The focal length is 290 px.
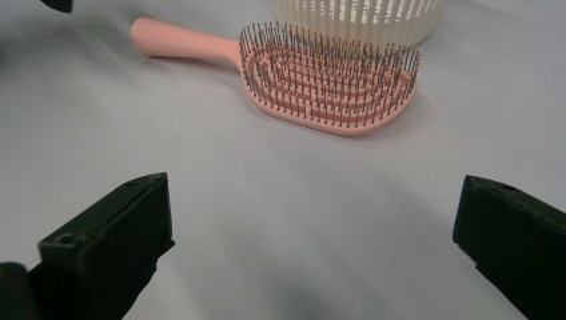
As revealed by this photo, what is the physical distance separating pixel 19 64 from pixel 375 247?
34.7 cm

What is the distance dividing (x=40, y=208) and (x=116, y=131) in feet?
0.216

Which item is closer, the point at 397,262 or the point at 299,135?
the point at 397,262

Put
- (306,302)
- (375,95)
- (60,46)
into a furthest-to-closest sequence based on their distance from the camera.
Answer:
(60,46) > (375,95) > (306,302)

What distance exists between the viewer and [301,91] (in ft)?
0.624

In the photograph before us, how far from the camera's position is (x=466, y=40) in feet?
0.768

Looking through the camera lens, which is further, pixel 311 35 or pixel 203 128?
pixel 311 35

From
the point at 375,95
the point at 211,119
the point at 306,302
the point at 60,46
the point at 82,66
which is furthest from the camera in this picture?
the point at 60,46

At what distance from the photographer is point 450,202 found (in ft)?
0.503

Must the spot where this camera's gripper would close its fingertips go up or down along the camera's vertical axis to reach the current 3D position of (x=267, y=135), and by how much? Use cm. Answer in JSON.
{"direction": "up", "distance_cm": 2.3}

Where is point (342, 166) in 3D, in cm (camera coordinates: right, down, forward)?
(3.5, 0.4, 17.2)

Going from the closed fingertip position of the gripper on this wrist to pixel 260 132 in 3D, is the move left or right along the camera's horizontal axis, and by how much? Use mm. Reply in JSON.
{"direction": "left", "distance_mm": 23}

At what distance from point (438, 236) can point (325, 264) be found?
5.8 cm

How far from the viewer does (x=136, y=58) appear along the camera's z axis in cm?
25.9

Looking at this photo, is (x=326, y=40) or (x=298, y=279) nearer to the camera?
(x=298, y=279)

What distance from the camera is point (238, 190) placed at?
16.9cm

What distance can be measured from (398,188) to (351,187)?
0.025 meters

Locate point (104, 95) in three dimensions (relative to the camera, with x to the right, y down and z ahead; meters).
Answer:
(-0.143, -0.052, 0.232)

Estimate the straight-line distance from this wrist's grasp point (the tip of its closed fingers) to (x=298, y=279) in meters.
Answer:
0.056

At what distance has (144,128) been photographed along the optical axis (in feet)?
0.673

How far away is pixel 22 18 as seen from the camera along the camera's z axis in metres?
0.330

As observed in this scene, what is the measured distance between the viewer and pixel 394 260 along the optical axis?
0.138m

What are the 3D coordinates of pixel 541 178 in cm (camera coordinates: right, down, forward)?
(14.1, 1.0, 15.7)

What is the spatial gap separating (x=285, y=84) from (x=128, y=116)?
0.390 feet

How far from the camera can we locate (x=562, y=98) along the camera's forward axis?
190mm

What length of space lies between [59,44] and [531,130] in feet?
1.321

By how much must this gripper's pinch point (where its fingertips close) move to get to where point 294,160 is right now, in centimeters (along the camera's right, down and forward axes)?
(-0.2, -0.6, 6.5)
